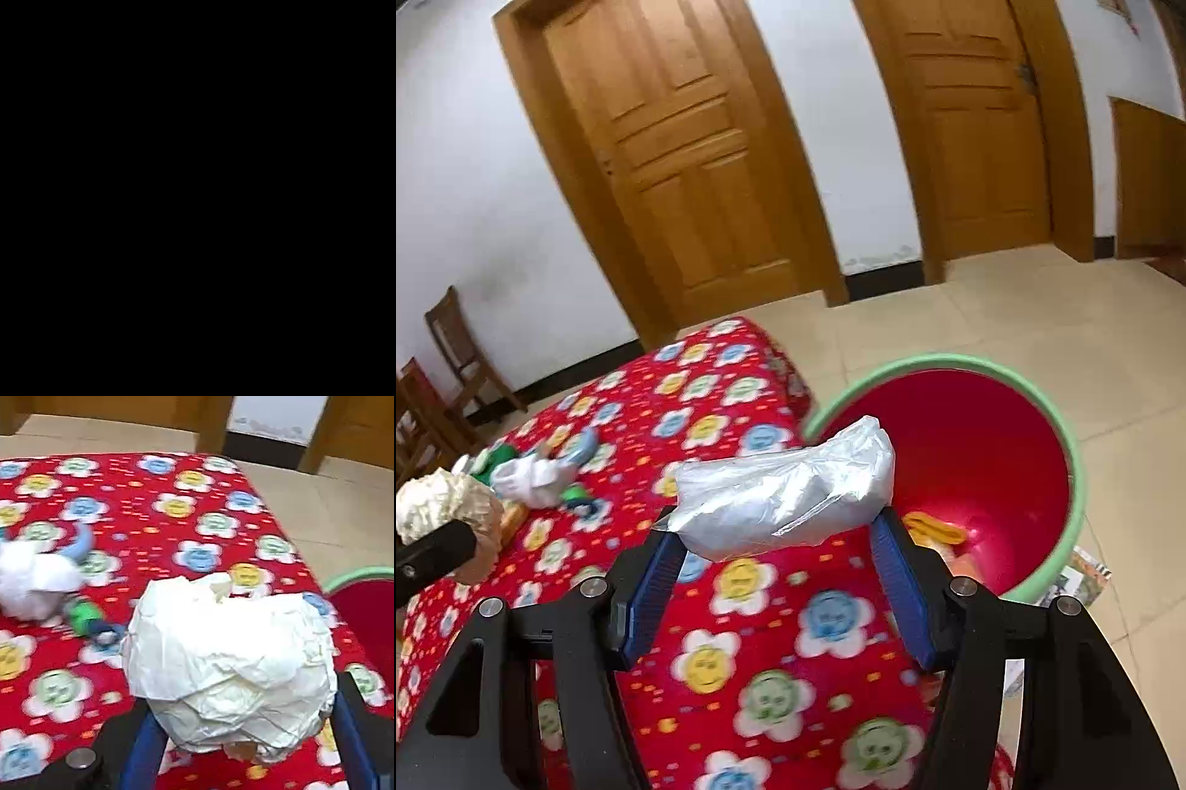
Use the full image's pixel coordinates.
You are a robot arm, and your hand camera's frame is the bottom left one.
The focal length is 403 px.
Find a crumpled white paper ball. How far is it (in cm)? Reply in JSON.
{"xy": [228, 663], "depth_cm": 8.6}
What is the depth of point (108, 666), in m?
0.24
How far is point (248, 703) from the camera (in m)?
0.09
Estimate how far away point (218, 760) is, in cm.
21.4
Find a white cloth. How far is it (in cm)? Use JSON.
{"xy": [19, 577], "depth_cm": 21.1}
